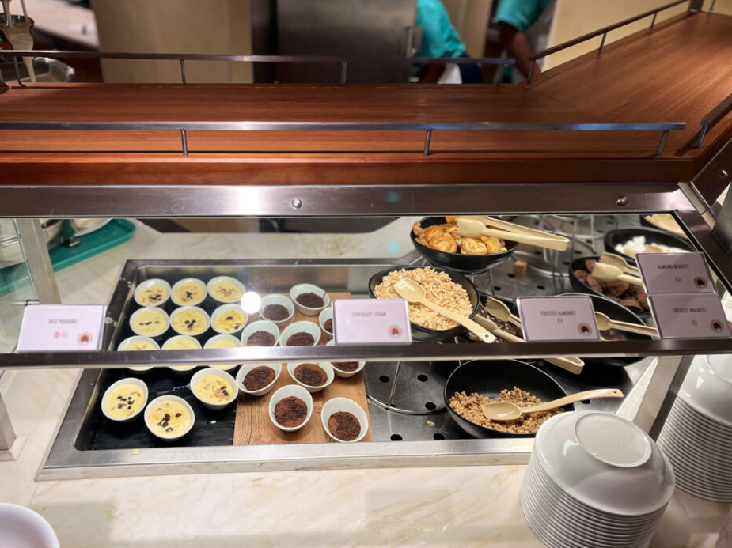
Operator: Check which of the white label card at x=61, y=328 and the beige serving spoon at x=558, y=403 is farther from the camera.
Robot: the beige serving spoon
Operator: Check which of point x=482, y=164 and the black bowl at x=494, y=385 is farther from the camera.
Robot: the black bowl at x=494, y=385
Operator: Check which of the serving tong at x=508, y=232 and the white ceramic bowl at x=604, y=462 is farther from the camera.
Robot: the serving tong
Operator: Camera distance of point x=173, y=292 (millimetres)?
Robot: 1354 millimetres
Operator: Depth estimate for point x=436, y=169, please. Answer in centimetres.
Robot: 90 centimetres
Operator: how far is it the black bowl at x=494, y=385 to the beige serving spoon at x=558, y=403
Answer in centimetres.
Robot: 12 centimetres
